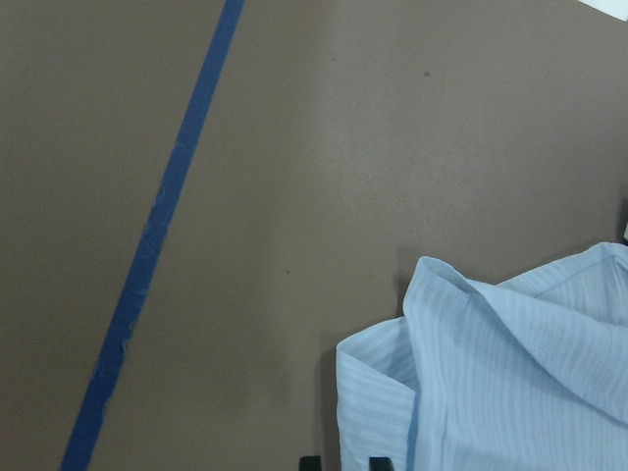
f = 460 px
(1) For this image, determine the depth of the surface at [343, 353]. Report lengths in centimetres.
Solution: 21.2
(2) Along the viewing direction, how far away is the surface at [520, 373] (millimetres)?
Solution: 237
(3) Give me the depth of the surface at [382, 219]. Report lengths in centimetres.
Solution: 24.3
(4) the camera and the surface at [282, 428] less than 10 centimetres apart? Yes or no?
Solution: no
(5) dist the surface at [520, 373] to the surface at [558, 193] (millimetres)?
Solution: 115
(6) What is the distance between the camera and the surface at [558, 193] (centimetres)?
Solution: 28.0
